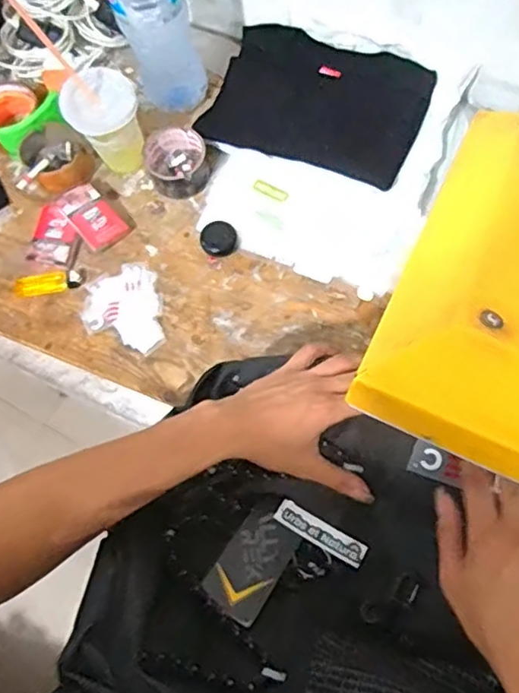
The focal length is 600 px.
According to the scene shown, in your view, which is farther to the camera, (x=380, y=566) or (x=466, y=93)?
(x=466, y=93)

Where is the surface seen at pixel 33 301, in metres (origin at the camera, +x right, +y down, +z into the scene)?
(-0.277, -0.056, 0.781)

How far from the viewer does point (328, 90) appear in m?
0.835

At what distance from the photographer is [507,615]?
39.4 cm

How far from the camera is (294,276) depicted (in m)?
0.767

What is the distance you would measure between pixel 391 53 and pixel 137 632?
2.394ft

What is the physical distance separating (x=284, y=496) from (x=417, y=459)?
4.94 inches

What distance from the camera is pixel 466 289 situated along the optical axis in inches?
12.65

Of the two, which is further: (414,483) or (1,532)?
(414,483)

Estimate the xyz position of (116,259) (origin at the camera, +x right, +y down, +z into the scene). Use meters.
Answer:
(-0.180, -0.111, 0.794)

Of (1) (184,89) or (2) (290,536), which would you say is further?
(1) (184,89)

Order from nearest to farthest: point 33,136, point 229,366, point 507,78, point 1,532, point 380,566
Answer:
point 1,532
point 380,566
point 229,366
point 507,78
point 33,136

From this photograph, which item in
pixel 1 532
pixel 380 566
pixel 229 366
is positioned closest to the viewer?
pixel 1 532

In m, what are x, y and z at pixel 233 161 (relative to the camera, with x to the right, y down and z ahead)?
(-0.032, -0.245, 0.803)

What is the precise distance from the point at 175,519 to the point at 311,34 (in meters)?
0.656

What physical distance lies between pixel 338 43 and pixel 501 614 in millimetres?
726

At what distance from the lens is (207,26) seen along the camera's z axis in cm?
87.7

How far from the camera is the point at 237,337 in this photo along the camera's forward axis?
74.8 centimetres

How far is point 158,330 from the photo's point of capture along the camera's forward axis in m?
0.758

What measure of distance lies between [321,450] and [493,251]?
249 mm

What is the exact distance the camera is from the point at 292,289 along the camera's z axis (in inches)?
30.01

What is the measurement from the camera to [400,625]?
19.03 inches

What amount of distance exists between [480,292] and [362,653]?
31.2 centimetres
